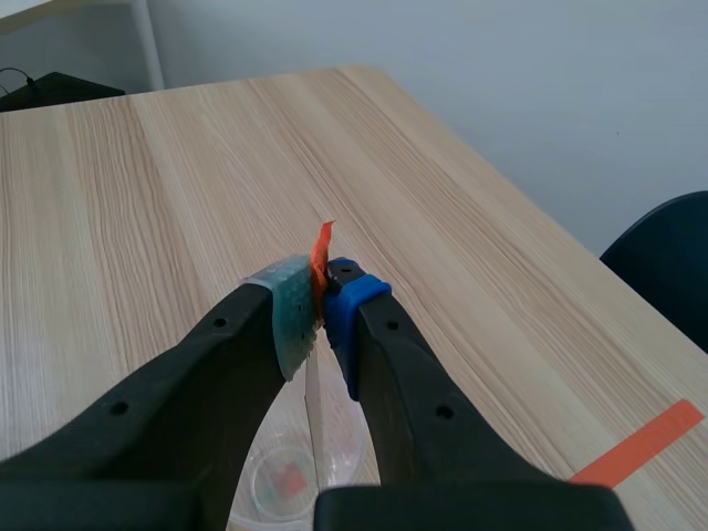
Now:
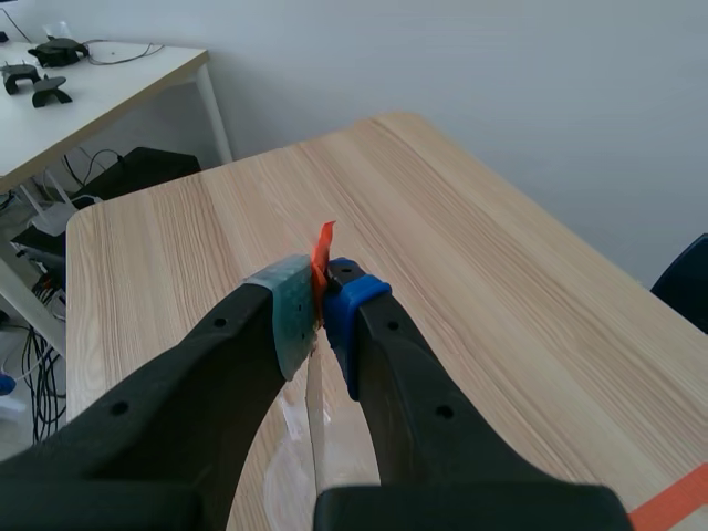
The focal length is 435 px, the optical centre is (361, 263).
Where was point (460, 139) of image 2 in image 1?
[415, 106]
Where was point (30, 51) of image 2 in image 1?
out of view
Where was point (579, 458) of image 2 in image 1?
[532, 418]
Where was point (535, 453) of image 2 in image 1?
[490, 412]
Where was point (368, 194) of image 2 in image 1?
[323, 139]
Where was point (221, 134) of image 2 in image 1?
[156, 70]
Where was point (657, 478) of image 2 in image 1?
[605, 438]
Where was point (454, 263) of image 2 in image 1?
[411, 218]
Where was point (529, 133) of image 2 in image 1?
[484, 107]
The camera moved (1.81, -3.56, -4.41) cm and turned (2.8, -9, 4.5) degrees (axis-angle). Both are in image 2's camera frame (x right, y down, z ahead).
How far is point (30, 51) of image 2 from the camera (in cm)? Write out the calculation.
Match in image 1: out of view, so can't triangulate
Depth ≈ 107.3 cm
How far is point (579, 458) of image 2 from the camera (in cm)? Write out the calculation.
Match in image 1: (532, 418)
Lens distortion: small
Without the rotation = (532, 418) rotated by (-2.8, 9, -4.5) degrees = (635, 438)
Parallax in x = 635 − 579 = 56 px
Pixels from centre = 635 − 361 = 274 px
Depth = (focal length × move right − pixels from centre × move ahead) / parallax = (435 × 1.81 − 274 × (-4.41)) / 56 = (787.35 − (-1208.34)) / 56 = 1995.69 / 56 = 35.6 cm
